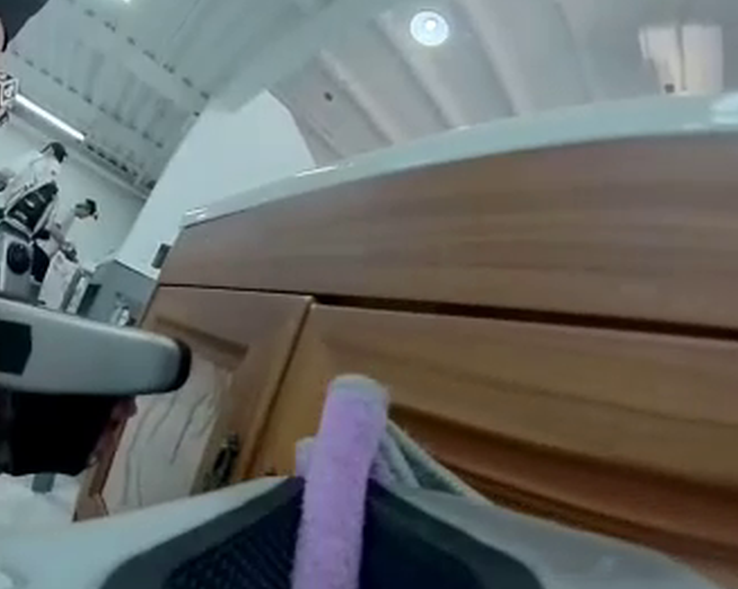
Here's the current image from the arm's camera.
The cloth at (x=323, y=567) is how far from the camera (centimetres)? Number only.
7.2
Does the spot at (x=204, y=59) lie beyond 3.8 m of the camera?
no
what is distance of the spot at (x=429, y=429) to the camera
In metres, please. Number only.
0.106
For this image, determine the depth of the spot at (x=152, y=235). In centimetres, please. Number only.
258.1
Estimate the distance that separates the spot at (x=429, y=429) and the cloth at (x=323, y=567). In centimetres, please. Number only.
5.2
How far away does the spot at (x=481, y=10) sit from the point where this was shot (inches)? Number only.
172.1
